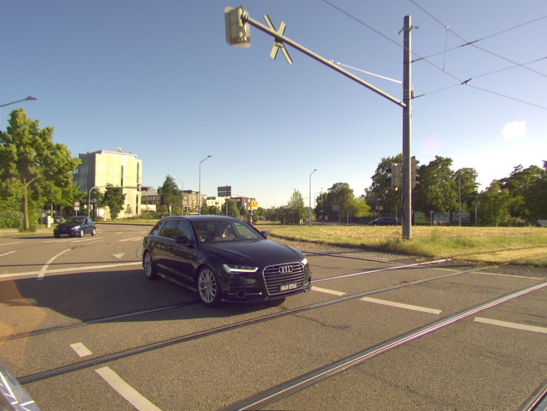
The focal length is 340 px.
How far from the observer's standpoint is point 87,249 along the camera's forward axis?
18.1 meters

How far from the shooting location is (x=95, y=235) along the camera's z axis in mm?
27280

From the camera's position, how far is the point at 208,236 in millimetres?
7812

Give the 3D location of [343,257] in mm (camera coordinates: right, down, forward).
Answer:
(2518, 1825, 12308)

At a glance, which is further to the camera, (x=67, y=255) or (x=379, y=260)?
(x=67, y=255)

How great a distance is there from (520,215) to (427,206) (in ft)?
79.7

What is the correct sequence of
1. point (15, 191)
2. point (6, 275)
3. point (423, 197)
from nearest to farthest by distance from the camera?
point (6, 275)
point (15, 191)
point (423, 197)

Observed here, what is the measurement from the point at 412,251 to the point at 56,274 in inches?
443

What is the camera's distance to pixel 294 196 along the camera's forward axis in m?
72.9

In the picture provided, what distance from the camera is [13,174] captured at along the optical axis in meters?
28.5

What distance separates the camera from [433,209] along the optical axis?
7811cm

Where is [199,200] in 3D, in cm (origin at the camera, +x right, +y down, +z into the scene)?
(-1135, -76, 5195)

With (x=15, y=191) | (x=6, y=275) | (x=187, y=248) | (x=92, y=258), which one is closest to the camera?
(x=187, y=248)

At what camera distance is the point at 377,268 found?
10023mm

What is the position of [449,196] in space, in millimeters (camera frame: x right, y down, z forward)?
(40861, -1972, 79776)

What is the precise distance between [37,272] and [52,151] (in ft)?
80.6

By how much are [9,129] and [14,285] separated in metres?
28.1

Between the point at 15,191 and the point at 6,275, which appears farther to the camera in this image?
the point at 15,191

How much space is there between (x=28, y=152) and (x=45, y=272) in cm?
2631

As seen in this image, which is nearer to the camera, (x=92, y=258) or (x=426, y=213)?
(x=92, y=258)

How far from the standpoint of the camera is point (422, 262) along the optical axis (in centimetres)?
1102

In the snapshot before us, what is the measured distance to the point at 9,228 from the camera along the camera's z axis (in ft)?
132

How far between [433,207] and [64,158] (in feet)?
232
